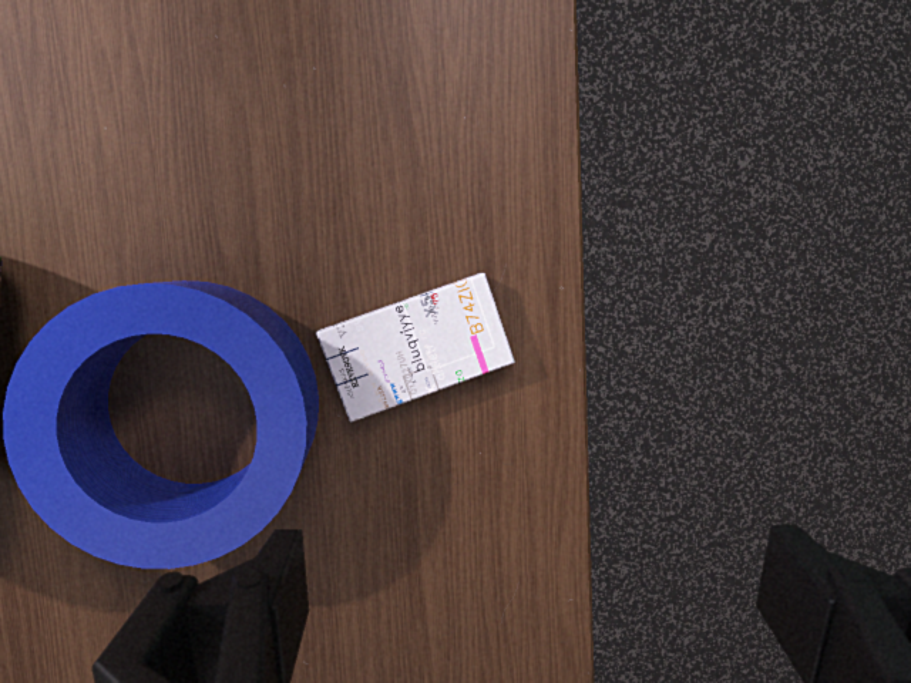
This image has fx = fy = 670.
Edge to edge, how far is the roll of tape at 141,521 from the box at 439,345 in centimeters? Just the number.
1
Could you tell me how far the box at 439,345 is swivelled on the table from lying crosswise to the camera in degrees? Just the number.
19
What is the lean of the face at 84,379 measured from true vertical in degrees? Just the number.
0
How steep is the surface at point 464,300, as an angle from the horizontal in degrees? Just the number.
0
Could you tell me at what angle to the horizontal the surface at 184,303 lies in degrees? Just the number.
0
